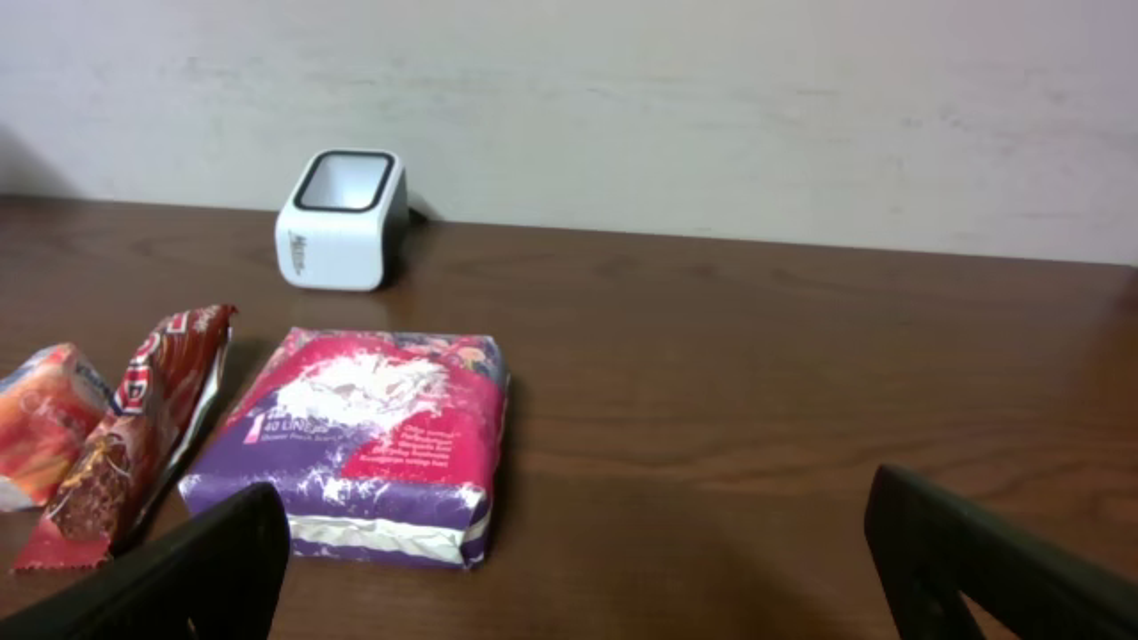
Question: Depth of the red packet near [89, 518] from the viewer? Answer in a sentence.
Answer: The red packet near [89, 518] has a depth from the camera of 25.4 cm.

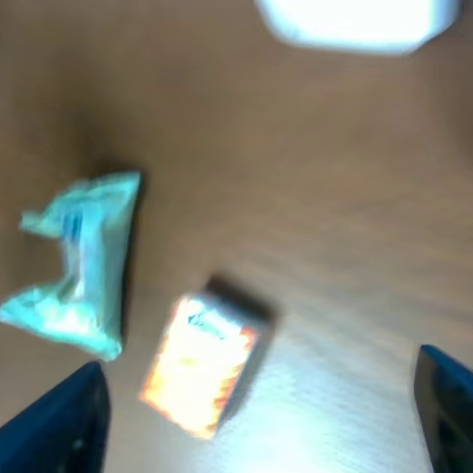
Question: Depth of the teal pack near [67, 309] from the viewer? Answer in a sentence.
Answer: The teal pack near [67, 309] has a depth from the camera of 28.1 cm.

